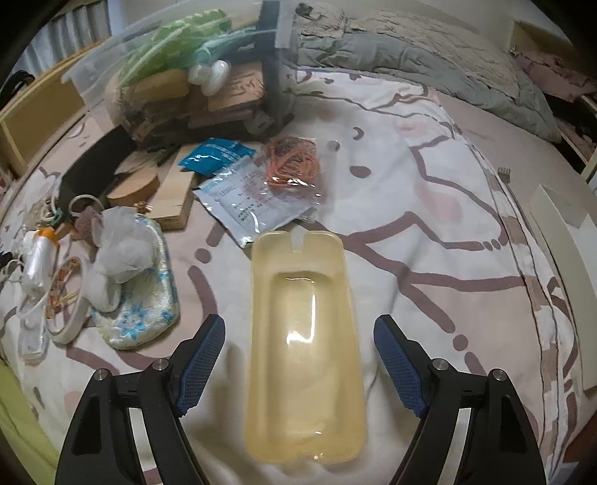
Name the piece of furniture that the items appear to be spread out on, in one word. Bed
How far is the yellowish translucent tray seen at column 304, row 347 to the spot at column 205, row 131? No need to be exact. 10 inches.
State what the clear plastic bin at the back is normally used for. storing household items
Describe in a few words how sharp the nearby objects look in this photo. fairly clear, slightly soft
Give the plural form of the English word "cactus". cacti or cactuses
